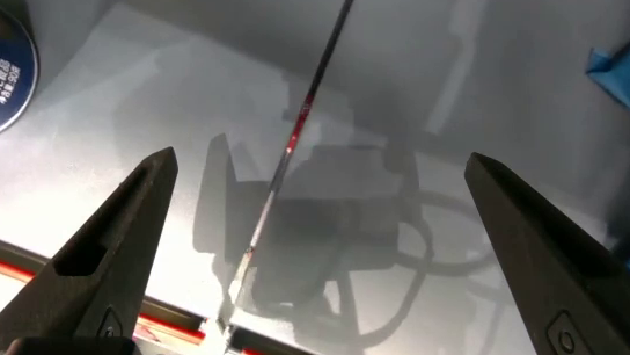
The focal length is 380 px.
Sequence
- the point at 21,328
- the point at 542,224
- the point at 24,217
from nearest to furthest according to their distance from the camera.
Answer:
the point at 21,328
the point at 542,224
the point at 24,217

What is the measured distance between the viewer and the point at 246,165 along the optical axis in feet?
0.629

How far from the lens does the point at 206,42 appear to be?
0.643ft

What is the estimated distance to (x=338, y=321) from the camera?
19.0cm

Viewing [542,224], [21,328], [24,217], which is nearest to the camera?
[21,328]

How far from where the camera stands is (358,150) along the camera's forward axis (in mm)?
201

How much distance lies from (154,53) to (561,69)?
0.228 m

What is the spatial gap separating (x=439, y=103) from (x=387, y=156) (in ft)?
0.140

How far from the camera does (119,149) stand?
185mm

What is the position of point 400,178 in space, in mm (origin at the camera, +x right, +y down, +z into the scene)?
(44, 0, 202)

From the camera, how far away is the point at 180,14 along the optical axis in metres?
0.196

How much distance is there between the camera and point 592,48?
22.5 centimetres

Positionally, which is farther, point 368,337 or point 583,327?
point 368,337

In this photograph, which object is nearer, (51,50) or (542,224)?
(542,224)

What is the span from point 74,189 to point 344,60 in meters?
0.154

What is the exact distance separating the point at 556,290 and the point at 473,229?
0.415 feet

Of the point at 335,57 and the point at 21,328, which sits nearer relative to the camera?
the point at 21,328

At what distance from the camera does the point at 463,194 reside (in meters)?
0.205

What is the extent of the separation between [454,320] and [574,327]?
130 millimetres

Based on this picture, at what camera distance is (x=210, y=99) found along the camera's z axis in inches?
7.61

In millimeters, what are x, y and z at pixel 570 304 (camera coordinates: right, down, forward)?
(51, 25, 78)

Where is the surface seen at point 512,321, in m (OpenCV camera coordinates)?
(0.102, 0.075, 0.201)

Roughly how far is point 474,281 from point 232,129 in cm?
14.8
